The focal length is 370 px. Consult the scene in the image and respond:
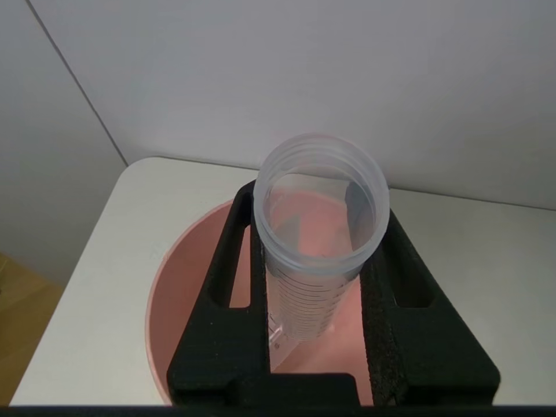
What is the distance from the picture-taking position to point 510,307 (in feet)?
0.900

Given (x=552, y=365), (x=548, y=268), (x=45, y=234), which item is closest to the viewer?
(x=552, y=365)

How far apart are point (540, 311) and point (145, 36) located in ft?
1.096

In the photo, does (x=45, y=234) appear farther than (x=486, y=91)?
Yes

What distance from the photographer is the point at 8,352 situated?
983mm

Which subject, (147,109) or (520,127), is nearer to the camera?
(520,127)

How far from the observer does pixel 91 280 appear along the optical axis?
296mm

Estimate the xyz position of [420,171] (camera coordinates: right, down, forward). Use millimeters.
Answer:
(115, -30, 301)

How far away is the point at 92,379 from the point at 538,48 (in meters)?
0.345

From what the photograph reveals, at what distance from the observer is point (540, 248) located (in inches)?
11.67

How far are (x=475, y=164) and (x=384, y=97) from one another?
0.097 meters

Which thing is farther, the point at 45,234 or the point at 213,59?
the point at 45,234

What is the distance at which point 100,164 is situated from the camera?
38.3 centimetres

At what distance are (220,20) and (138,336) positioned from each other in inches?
8.81

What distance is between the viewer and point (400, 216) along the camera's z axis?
0.313m

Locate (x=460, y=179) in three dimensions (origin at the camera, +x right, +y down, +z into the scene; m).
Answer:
(0.147, -0.023, 0.301)

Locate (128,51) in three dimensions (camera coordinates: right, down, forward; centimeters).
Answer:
(-10.0, -10.5, 24.8)

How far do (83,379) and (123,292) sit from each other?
0.064 m

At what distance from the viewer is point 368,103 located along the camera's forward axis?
250 millimetres

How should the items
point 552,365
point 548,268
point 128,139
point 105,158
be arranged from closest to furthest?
1. point 552,365
2. point 548,268
3. point 128,139
4. point 105,158

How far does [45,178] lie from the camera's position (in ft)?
1.412

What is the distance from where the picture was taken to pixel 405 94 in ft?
0.780

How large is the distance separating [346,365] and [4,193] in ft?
1.626
